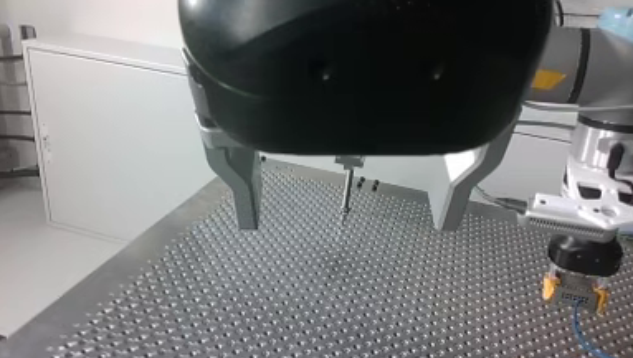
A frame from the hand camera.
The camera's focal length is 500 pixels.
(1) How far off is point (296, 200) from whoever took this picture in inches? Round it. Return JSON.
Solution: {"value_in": 35}
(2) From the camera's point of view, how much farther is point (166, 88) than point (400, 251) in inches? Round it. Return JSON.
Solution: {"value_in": 37}
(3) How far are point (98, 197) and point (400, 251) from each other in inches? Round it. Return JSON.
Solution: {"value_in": 62}
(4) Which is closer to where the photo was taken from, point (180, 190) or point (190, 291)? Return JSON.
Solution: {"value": "point (190, 291)"}
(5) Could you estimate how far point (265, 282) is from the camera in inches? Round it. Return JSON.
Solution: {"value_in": 26}
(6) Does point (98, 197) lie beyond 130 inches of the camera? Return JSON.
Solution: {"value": false}
